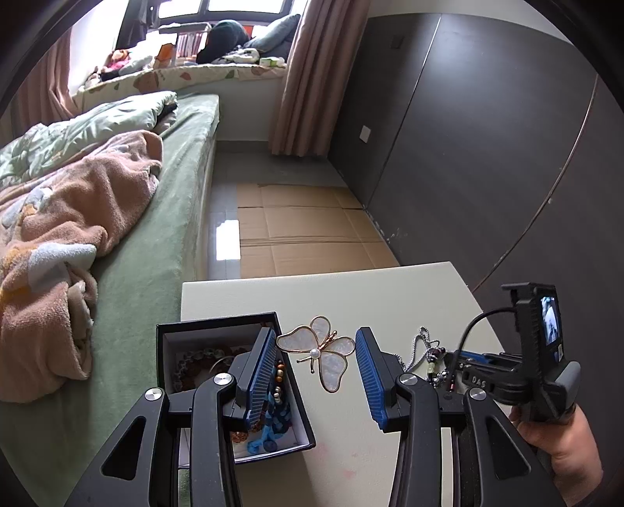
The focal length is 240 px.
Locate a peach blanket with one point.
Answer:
[78, 218]

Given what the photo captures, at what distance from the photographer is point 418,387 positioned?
7.1 centimetres

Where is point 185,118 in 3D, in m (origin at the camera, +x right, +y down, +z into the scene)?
(-0.470, -0.561, 0.657)

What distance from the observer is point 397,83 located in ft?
2.791

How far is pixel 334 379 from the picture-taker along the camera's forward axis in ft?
0.375

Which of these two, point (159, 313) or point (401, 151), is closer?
point (159, 313)

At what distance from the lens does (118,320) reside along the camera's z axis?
0.201 metres

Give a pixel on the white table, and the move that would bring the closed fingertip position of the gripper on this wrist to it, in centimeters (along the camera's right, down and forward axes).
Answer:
(351, 289), offset (4.9, -1.1, 18.1)

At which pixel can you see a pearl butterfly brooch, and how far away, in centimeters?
(320, 353), 11.7 centimeters

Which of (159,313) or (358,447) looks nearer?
(358,447)

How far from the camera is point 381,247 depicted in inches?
43.45

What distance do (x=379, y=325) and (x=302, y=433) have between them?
16.8 centimetres

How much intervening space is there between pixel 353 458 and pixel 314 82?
1603 mm

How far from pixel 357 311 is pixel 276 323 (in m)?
0.126

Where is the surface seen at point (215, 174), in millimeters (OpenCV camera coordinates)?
(-575, -563, 1241)

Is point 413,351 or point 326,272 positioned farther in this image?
point 326,272

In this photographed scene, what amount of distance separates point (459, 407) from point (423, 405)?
0.016 metres

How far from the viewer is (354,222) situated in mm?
1191

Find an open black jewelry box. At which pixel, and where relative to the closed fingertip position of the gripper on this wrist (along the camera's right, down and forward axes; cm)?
(218,328), offset (-7.9, 1.3, 5.5)

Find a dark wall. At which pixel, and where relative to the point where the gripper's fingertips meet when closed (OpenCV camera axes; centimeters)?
(488, 156), offset (55.6, -40.1, 42.1)

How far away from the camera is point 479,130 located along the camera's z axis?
55.0cm

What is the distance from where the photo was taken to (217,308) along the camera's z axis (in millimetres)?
249
